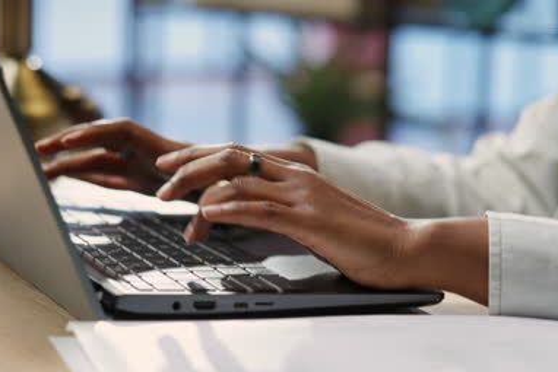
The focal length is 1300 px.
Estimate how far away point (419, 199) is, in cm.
121.9
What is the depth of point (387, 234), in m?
0.809
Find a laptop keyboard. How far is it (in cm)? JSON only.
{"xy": [164, 254], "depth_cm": 83.2}
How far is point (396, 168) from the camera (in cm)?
122.5
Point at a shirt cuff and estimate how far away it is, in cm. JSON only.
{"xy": [544, 267], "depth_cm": 81.6}
